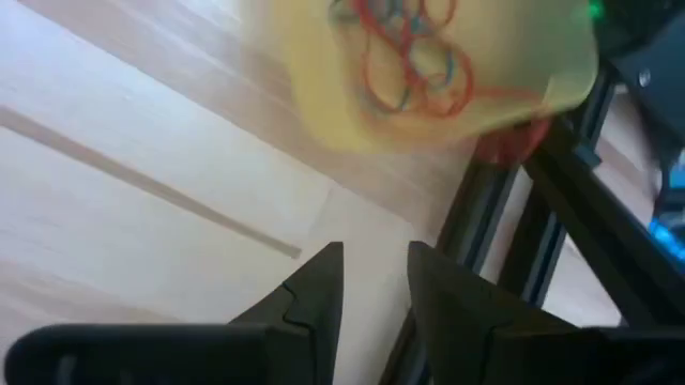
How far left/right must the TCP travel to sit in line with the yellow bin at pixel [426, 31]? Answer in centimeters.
Right: 3.5cm.
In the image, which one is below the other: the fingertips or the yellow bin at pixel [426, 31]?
The fingertips.
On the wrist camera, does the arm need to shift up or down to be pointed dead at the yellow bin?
Up.
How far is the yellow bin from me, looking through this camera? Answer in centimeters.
Approximately 19.4cm.
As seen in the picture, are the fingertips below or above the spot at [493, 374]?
Above.
